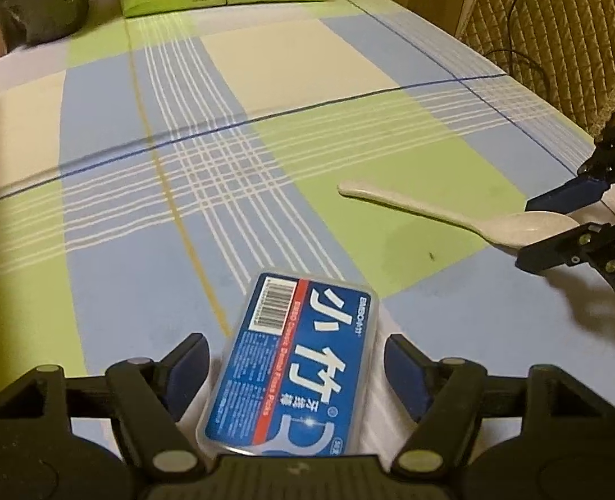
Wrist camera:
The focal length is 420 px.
distance camera to the spot at (262, 205): 247 mm
how much farther the spot at (351, 176) is than the spot at (458, 410): 194 mm
farther from lens, the spot at (408, 377) or the spot at (139, 385): the spot at (408, 377)
